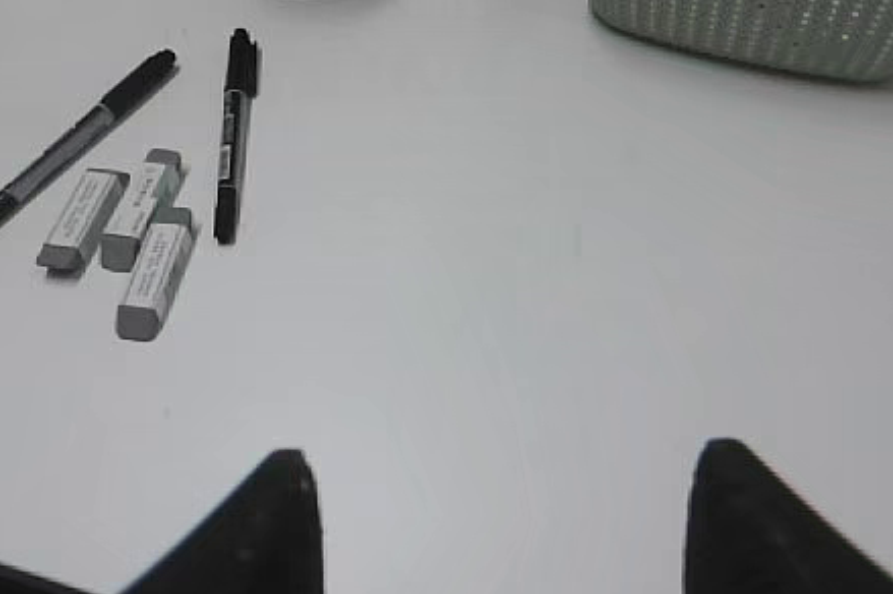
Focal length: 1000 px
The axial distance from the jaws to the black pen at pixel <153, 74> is 40.2 centimetres.
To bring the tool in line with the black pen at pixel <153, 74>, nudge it left.
